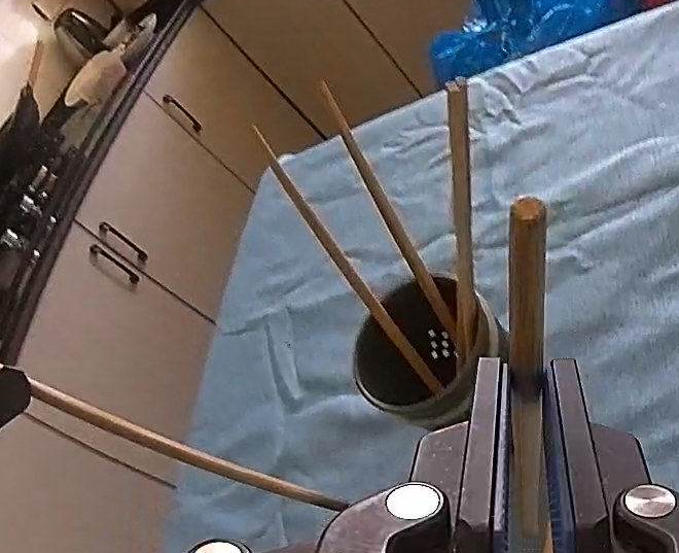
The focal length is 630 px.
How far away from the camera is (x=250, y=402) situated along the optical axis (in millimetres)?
561

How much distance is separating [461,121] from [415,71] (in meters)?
1.51

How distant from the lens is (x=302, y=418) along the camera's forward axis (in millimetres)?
507

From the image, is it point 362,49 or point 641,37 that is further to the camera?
point 362,49

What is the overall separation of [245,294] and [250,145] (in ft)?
3.58

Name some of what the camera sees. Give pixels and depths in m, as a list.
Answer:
- grey utensil holder [387,371]: 0.361 m

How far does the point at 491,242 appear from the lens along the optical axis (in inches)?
18.56

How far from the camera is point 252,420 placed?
21.54 inches

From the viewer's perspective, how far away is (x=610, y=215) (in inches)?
16.11

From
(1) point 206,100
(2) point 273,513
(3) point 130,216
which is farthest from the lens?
(1) point 206,100

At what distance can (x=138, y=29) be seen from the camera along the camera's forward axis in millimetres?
1553

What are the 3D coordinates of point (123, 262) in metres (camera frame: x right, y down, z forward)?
(-0.456, -0.021, 1.274)

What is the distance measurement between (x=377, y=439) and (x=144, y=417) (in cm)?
89.8

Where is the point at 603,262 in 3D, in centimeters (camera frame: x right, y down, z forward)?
(17.4, -0.8, 39.5)

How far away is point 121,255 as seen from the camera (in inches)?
50.20

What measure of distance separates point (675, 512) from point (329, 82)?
5.865ft

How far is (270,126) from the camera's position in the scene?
1.76m

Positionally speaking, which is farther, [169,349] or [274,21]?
[274,21]
